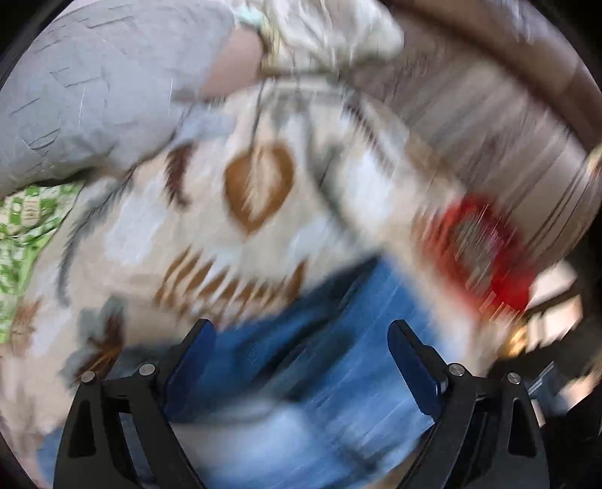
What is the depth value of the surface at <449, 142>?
About 34.1 cm.
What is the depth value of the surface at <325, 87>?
About 43.9 cm.
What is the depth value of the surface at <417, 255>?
About 27.9 cm.
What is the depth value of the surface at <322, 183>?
About 29.0 cm.
